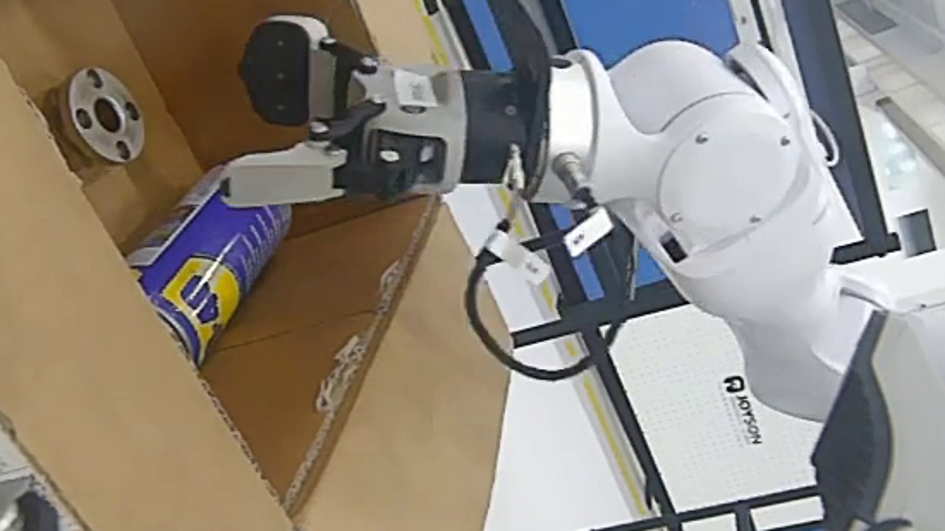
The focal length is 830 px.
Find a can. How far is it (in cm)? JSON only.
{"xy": [198, 263], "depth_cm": 43.4}
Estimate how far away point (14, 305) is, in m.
0.169
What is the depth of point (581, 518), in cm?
321.4
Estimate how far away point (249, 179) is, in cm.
34.5
